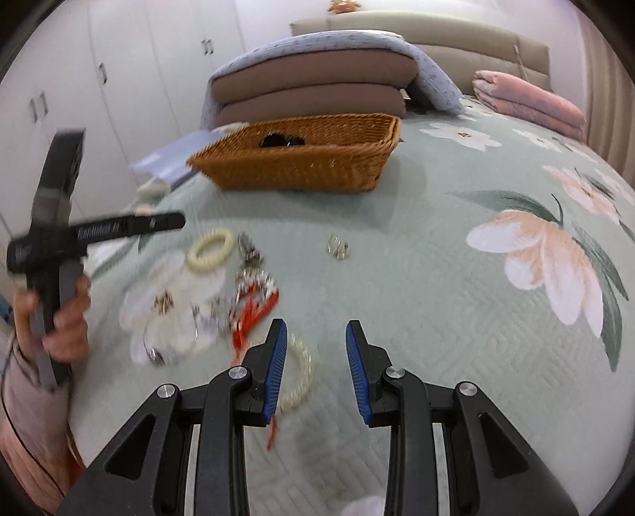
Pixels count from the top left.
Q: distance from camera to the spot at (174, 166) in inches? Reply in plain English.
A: Somewhere near 16.6 inches.
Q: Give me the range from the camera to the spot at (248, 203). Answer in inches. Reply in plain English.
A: Around 11.5 inches.
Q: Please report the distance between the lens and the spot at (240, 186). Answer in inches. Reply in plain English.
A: Somewhere near 12.5 inches.
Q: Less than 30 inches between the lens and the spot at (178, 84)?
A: No
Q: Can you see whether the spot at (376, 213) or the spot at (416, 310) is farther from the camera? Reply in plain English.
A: I think the spot at (376, 213).
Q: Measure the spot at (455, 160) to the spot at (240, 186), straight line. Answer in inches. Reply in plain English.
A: Around 12.9 inches.
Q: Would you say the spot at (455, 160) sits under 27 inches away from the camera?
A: Yes
